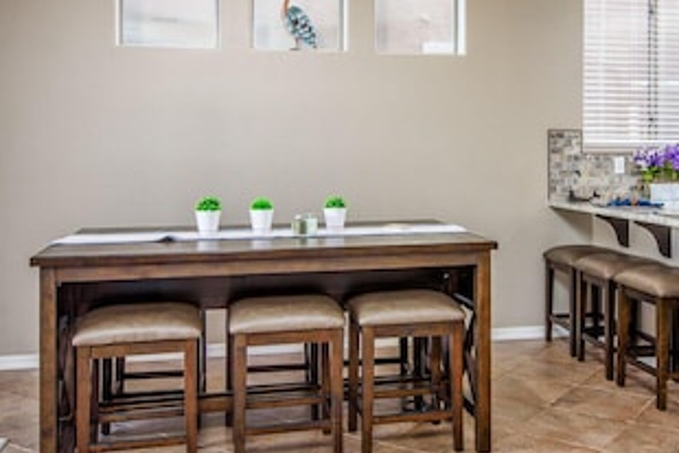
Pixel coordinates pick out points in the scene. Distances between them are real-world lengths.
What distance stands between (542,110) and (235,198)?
197 cm

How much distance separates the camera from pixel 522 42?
4.86m

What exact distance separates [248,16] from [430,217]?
1602 millimetres

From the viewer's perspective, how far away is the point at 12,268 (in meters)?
4.63

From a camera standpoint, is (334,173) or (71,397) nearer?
(71,397)

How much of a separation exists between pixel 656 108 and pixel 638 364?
1.95m

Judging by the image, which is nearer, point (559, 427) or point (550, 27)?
point (559, 427)

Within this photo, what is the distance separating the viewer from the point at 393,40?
488 centimetres

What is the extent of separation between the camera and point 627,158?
498cm

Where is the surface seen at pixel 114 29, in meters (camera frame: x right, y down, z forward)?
(-1.24, -1.11, 4.60)

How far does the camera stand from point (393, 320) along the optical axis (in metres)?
3.02

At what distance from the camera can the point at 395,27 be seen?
488 centimetres

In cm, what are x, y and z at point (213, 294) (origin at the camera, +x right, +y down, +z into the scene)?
(-51, 28, 345)

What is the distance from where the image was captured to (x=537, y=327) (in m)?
4.99

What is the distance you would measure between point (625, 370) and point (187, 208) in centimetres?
259

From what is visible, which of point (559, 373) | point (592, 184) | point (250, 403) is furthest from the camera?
point (592, 184)

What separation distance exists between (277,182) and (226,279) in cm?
141

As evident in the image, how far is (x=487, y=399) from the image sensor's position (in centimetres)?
311

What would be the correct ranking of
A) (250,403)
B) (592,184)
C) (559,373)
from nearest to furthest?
(250,403), (559,373), (592,184)

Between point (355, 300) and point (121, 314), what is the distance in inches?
34.0

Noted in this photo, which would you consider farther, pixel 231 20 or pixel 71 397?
pixel 231 20

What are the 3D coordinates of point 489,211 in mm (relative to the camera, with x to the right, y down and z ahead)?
(945, -97, 4883)

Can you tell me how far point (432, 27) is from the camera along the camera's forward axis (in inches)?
194
